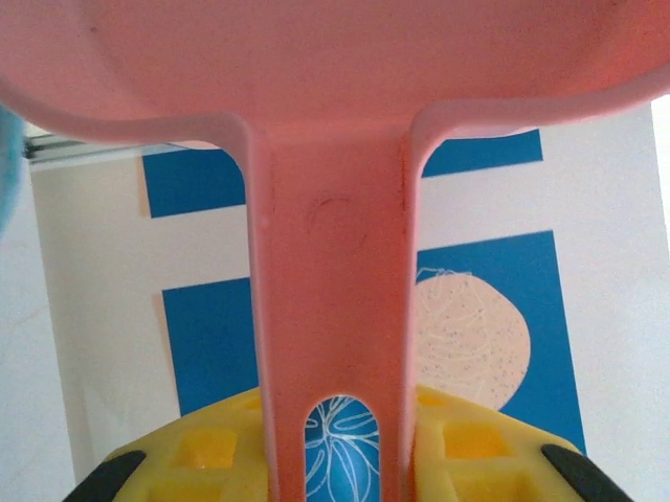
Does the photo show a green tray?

No.

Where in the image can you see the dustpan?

(335, 261)

